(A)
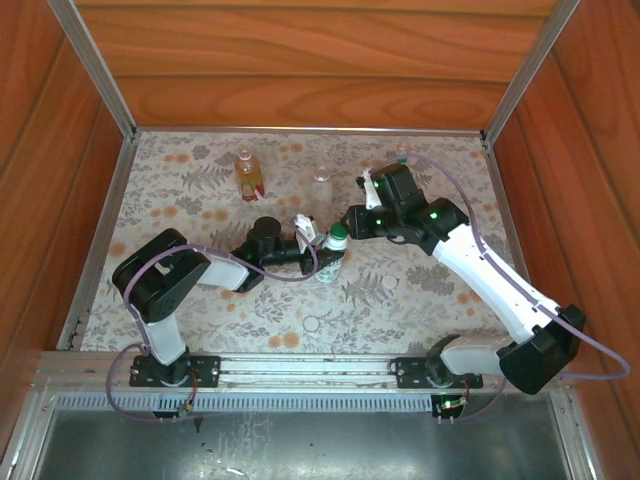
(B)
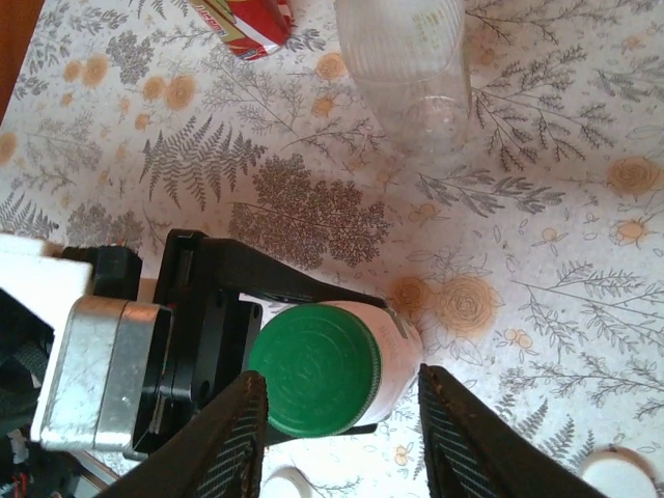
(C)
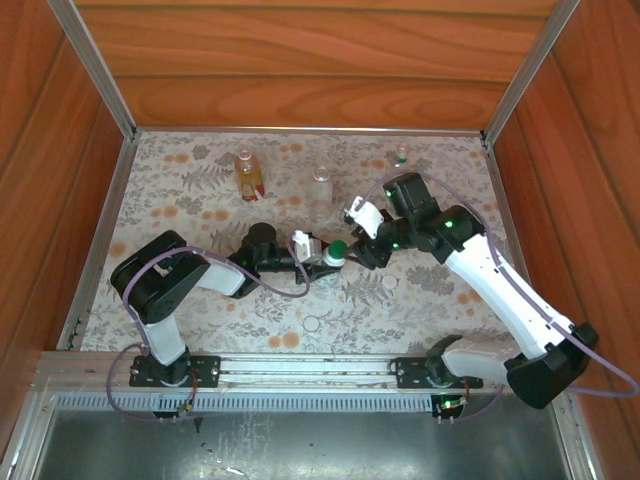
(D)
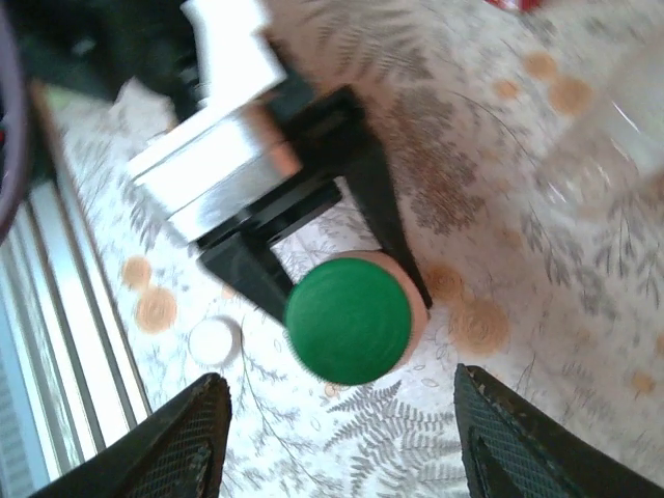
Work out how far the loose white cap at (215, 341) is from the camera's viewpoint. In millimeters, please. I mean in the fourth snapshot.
Estimated at 322 mm.
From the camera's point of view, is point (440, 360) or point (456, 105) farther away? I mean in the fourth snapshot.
It's point (456, 105).
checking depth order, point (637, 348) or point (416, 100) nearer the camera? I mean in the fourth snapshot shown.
I'd say point (637, 348).
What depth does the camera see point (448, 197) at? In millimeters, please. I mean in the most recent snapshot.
Somewhere near 340 mm.
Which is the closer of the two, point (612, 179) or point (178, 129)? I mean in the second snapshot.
Point (612, 179) is closest.
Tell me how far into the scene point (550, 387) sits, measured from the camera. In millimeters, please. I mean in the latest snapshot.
Looks like 296 mm.
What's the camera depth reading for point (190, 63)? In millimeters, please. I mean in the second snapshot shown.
435 mm, roughly.
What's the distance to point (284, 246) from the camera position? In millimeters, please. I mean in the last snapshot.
Looks like 345 mm.
